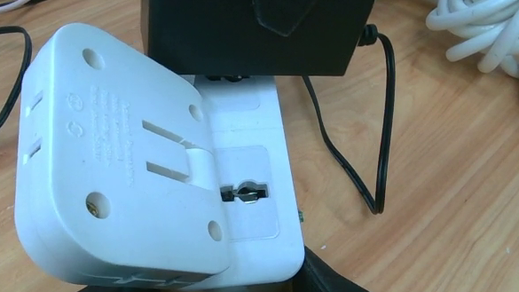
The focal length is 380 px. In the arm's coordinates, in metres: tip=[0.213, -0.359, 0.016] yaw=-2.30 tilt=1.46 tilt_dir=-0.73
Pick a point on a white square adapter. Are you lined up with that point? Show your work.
White square adapter: at (156, 202)
Spot straight below the gripper: (231, 250)
Error right in the image ~ -0.019 m
Error up in the image ~ -0.017 m (as if seen from straight overhead; perspective puts the point's pixel above the landing spot)
Image right, in the arm's axes = (cos(yaw), sin(yaw)) = (cos(-2.30), sin(-2.30)) = (-0.666, -0.746)
Image up, in the arm's axes = (-sin(yaw), cos(yaw)) = (0.746, -0.666)
Move = error right * image right + error up * image up = -0.019 * (-0.666, -0.746) + (-0.017) * (0.746, -0.666) = (0.000, 0.025) m
New position = tip + move = (0.213, -0.359) + (0.000, 0.025) = (0.213, -0.334) m
Length of the move = sqrt(0.000**2 + 0.025**2) = 0.025 m
Lined up (within 0.02 m)? 0.025 >= 0.02, so no
